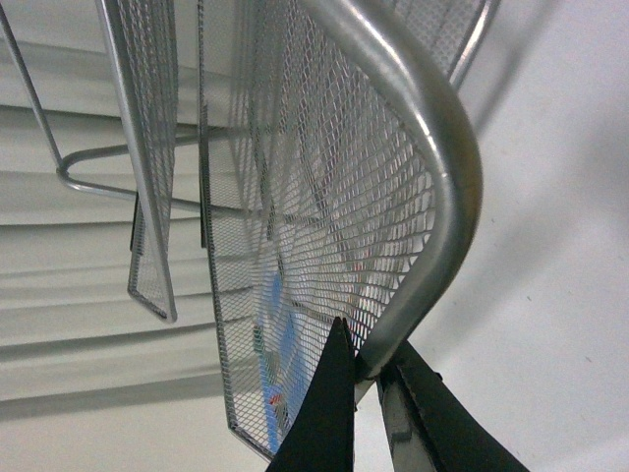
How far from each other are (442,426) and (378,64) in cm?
6.1

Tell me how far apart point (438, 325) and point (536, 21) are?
15.5 centimetres

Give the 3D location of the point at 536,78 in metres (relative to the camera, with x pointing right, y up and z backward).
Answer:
(0.087, 0.064, -0.153)

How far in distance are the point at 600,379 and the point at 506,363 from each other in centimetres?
4.3

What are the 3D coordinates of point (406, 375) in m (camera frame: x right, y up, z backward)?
(0.018, -0.026, -0.075)

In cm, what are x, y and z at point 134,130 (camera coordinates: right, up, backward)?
(-6.5, 4.0, -14.0)

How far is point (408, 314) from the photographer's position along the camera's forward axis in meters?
0.079

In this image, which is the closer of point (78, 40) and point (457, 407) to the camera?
point (457, 407)

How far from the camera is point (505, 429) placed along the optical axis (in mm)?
182

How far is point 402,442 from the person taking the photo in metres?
0.076

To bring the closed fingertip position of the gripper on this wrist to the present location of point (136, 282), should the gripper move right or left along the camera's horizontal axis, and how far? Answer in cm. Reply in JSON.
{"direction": "left", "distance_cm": 13.3}

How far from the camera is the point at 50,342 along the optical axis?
76.7 centimetres

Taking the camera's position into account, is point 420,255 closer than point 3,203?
Yes

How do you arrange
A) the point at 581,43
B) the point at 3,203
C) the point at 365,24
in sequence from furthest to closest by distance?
the point at 3,203 > the point at 581,43 > the point at 365,24

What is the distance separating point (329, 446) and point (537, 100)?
0.153 metres

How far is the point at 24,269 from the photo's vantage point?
586mm

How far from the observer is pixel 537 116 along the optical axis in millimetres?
154

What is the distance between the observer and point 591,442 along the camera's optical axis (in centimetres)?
14.2

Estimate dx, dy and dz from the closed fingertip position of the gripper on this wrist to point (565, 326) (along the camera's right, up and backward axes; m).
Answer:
(0.088, -0.011, -0.048)

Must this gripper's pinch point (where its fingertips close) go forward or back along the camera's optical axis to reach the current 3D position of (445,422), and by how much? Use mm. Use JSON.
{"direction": "back", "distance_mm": 35}

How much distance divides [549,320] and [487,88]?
104 millimetres

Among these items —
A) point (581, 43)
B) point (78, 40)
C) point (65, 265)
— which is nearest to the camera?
point (581, 43)

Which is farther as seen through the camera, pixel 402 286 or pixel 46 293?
pixel 46 293

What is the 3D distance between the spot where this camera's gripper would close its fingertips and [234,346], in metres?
0.172

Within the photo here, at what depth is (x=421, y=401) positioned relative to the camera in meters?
0.070

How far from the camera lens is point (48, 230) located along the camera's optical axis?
0.553 m

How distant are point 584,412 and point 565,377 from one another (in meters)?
0.013
